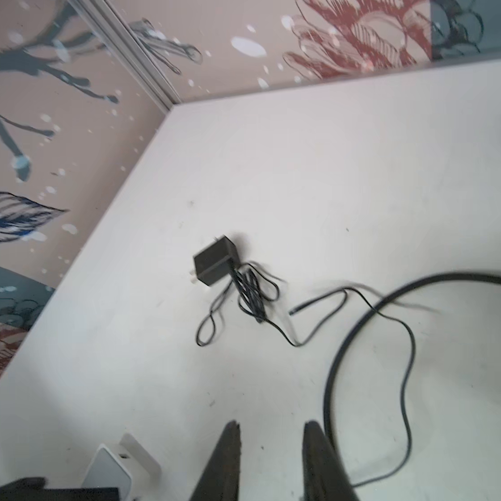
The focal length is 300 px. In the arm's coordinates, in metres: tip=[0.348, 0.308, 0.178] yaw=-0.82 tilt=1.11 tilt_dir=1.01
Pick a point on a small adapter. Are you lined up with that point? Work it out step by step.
Small adapter: at (214, 261)
Spot straight below the gripper: (370, 456)
Offset right in the picture ≈ -0.138 m
Offset up in the picture ≈ 0.183 m
Picture right, in the arm's axes = (cos(yaw), sin(yaw)) = (cos(-0.82), sin(-0.82)) = (0.682, -0.731)
Picture up, in the arm's axes = (-sin(yaw), cos(yaw)) = (0.731, 0.682)
Move = offset right × picture right + offset up × picture up = -0.138 × (0.682, -0.731) + 0.183 × (0.731, 0.682) = (0.040, 0.226) m
New position = tip + move = (0.348, 0.308) + (0.040, 0.226) = (0.388, 0.534) m
Distance to move = √(0.040² + 0.226²) = 0.230 m
Lined up (within 0.02 m)? 0.230 ≥ 0.02, so no
